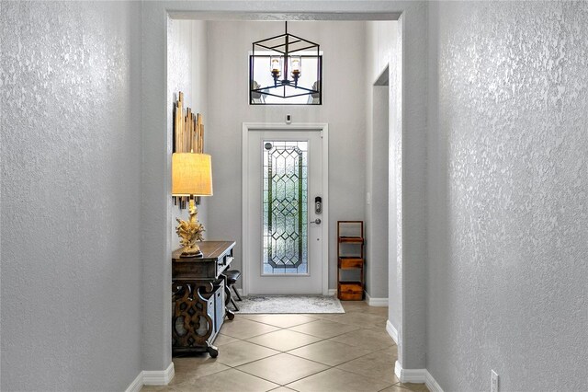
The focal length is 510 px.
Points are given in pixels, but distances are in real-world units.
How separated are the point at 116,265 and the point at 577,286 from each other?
218 centimetres

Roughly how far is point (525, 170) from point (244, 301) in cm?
445

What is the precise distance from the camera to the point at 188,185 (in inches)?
152

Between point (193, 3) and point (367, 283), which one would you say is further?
point (367, 283)

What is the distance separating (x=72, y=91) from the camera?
217 centimetres

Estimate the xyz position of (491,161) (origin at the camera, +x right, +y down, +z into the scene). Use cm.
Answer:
(85, -15, 221)

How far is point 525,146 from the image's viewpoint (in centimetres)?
189

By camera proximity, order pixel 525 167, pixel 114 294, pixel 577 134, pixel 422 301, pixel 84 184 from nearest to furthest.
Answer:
pixel 577 134, pixel 525 167, pixel 84 184, pixel 114 294, pixel 422 301

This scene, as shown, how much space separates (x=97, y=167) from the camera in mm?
2479

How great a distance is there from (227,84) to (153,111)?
10.1 feet

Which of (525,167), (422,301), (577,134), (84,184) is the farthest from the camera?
(422,301)

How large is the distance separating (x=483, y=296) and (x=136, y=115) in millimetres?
2234

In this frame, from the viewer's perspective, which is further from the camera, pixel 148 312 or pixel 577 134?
pixel 148 312

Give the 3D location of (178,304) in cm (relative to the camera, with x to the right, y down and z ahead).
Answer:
(-86, 81, 384)

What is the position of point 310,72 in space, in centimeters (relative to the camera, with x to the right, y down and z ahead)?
(20, -151, 629)

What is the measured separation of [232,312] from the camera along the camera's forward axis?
5.23 m

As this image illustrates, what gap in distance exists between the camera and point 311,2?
3.25 metres

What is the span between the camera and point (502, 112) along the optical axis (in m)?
2.11

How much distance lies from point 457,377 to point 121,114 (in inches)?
90.4

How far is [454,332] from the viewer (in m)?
2.70

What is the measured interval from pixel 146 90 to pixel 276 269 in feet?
11.3

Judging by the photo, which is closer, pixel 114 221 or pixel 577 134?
pixel 577 134

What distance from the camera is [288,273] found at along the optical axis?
6254mm
